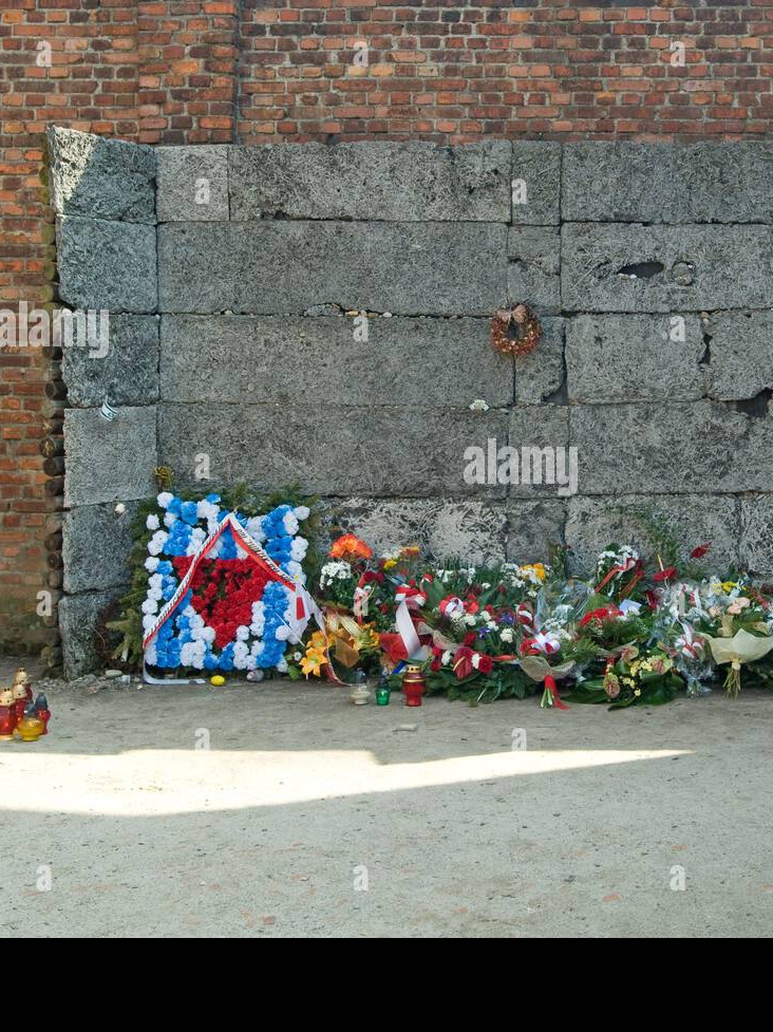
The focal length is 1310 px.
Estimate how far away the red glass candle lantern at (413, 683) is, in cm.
741.8
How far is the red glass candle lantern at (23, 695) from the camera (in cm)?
668.0
